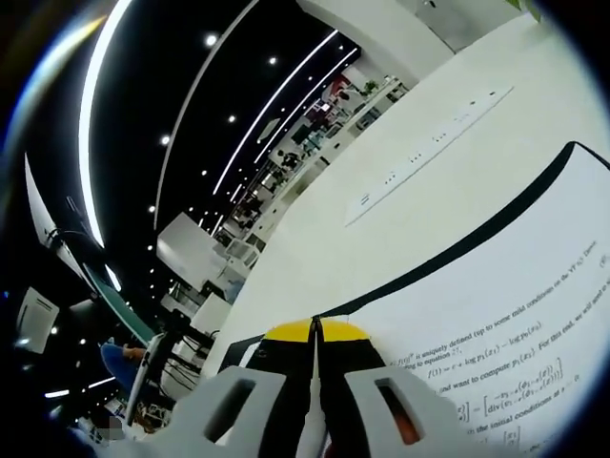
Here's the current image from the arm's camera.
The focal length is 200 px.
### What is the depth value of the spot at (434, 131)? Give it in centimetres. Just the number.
21

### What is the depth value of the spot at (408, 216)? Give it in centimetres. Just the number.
16

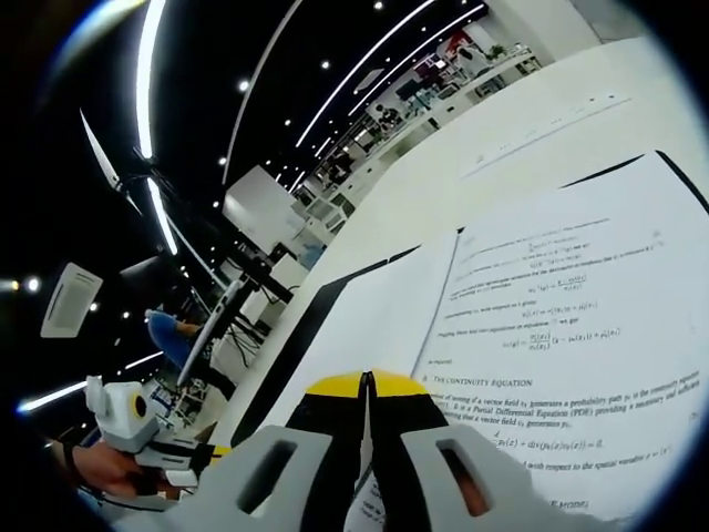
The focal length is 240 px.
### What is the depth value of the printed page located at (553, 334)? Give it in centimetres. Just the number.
7

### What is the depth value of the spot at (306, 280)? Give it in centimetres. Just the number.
57

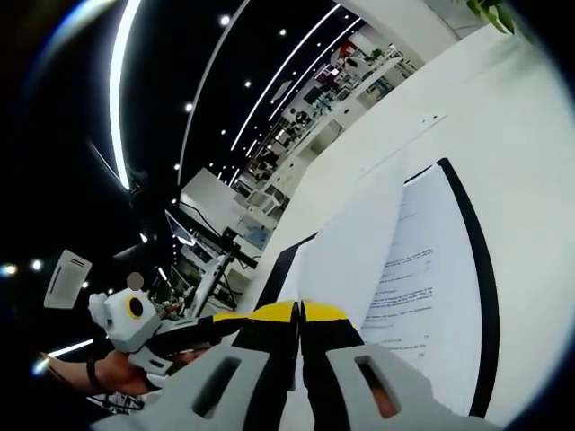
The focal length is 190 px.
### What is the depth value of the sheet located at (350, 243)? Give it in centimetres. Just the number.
28

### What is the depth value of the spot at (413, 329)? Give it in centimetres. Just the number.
12

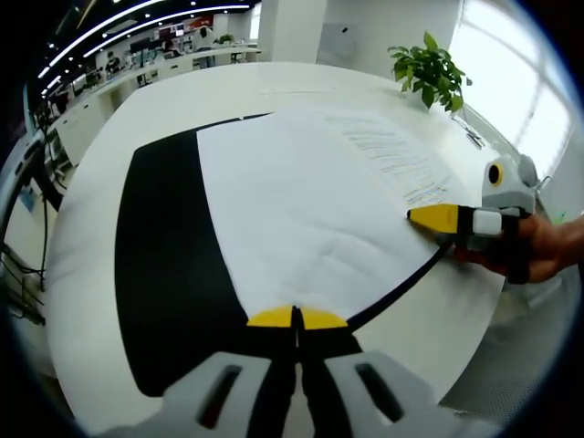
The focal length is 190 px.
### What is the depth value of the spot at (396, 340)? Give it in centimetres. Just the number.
11

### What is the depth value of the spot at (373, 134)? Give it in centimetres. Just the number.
28

